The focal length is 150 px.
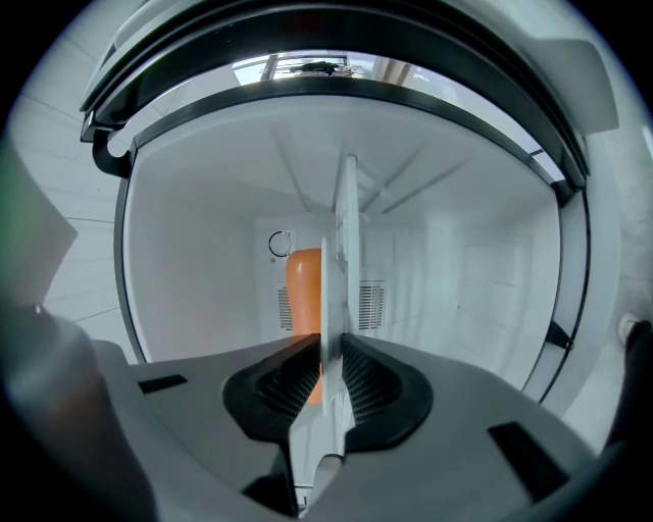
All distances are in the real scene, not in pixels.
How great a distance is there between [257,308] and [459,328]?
0.37 m

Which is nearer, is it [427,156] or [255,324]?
[427,156]

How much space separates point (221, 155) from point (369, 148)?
3.66 inches

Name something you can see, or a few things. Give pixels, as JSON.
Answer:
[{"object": "pale round plate", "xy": [342, 235]}]

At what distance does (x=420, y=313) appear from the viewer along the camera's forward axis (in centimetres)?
26.5

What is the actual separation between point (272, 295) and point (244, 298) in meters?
0.05

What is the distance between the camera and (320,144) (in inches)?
3.05

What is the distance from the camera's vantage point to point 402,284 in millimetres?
262

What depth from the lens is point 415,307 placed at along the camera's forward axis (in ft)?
0.87

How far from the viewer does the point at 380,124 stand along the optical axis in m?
0.06

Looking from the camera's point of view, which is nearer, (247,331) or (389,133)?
(389,133)

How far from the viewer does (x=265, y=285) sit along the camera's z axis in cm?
24.8

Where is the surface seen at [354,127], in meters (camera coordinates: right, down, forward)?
(0.013, -0.068, 0.064)

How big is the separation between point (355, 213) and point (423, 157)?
61mm

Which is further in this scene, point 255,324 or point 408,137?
point 255,324

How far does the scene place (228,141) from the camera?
0.212 ft

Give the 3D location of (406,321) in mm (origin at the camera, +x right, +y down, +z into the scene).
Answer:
(150, 119, 266)

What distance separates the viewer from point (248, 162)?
0.09 meters
